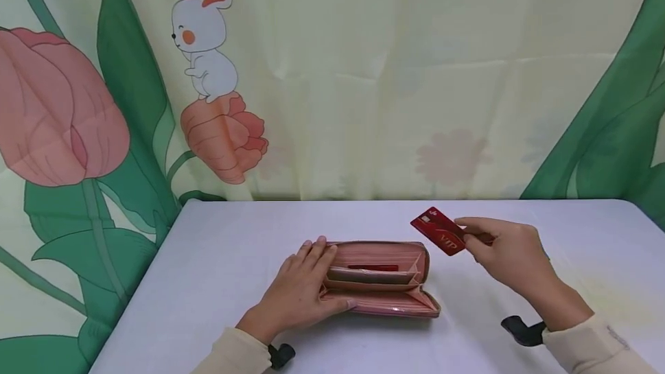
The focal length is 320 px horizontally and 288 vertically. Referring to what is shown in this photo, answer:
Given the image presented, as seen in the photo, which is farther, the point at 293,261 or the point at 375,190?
the point at 375,190

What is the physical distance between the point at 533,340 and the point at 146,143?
766 mm

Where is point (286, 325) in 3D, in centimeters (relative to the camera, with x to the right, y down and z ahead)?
(-6.3, 20.8, 42.3)

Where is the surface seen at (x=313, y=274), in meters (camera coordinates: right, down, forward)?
(-0.030, 0.148, 0.482)

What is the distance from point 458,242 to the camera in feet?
1.693

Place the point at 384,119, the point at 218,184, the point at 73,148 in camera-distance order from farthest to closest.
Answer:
1. the point at 218,184
2. the point at 384,119
3. the point at 73,148

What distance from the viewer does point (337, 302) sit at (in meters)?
0.467

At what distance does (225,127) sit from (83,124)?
0.257 metres

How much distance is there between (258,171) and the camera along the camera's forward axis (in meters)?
0.780

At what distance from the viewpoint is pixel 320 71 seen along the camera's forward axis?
579 millimetres

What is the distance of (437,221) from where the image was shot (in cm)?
51.7

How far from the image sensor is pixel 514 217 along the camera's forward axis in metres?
0.749

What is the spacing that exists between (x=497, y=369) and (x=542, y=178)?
1.490ft

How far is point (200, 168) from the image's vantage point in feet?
2.531

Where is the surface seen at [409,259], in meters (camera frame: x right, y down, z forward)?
(0.126, 0.134, 0.546)

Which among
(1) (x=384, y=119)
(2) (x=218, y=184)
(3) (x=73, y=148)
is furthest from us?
(2) (x=218, y=184)

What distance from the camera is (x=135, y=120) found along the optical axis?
24.14 inches

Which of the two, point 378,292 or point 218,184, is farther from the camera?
point 218,184

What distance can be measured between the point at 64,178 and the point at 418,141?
0.664 metres

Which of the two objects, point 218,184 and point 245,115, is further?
point 218,184

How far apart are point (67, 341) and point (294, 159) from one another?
550mm

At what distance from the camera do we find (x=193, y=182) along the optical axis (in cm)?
79.1

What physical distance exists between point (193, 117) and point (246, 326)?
1.463 ft
